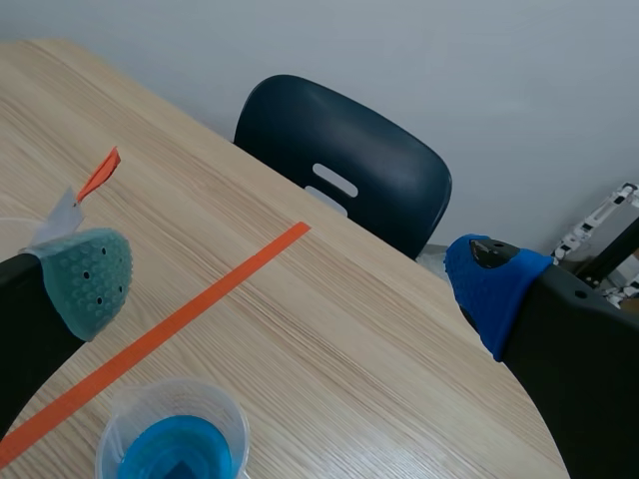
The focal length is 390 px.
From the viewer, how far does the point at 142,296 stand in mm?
420

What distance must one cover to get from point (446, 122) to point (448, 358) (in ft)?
3.096

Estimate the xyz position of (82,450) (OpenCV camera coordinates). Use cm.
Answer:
(-19.6, 17.1, 30.9)

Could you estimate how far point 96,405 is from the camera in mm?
335

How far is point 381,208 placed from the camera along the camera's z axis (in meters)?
0.721

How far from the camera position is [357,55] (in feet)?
3.404

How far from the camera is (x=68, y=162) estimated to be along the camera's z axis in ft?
1.747

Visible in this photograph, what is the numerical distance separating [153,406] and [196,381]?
0.039 m

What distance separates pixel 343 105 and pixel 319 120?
55 mm

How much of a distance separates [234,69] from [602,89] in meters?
1.113

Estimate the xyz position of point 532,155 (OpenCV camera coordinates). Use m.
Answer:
(0.728, -0.290, 1.364)

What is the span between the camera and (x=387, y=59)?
1058 millimetres

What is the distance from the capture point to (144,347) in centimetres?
38.1

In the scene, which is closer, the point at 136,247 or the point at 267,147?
the point at 136,247

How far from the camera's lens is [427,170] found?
2.202ft

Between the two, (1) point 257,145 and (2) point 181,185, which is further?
(1) point 257,145

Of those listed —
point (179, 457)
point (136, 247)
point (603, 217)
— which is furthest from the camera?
point (603, 217)

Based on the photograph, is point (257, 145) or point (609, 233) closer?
point (257, 145)

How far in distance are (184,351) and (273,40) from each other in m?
0.838

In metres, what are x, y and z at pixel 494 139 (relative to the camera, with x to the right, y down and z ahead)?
(0.565, -0.329, 1.300)

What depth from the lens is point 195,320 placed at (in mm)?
417

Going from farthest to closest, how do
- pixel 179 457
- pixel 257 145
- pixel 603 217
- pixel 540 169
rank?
1. pixel 603 217
2. pixel 540 169
3. pixel 257 145
4. pixel 179 457

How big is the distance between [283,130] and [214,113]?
1.412ft
